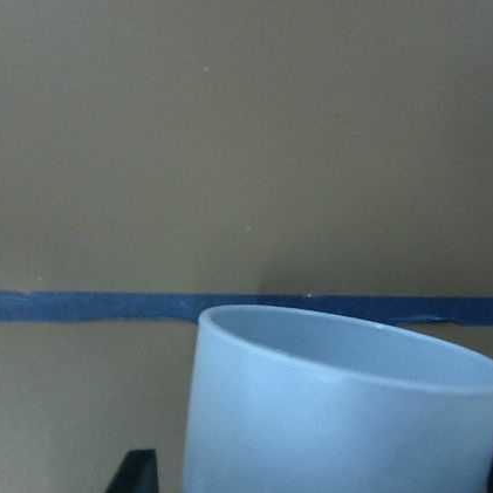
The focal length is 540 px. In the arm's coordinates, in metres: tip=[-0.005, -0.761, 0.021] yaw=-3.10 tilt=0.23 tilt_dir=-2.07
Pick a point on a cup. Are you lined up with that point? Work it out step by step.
Cup: at (347, 449)
Where the gripper would land: (319, 458)
Error right in the picture: about -0.002 m
Error up in the picture: about 0.015 m
Picture right, in the arm's axes = (cos(yaw), sin(yaw)) = (cos(-3.10), sin(-3.10)) = (-0.999, -0.042)
Picture up, in the arm's axes = (-sin(yaw), cos(yaw)) = (0.042, -0.999)
Move = error right * picture right + error up * picture up = -0.002 * (-0.999, -0.042) + 0.015 * (0.042, -0.999) = (0.003, -0.015) m
New position = tip + move = (-0.005, -0.761) + (0.003, -0.015) = (-0.002, -0.776) m
Length of the move = sqrt(0.003^2 + (-0.015)^2) = 0.015 m
Lined up (within 0.02 m)? 0.015 < 0.02, so yes
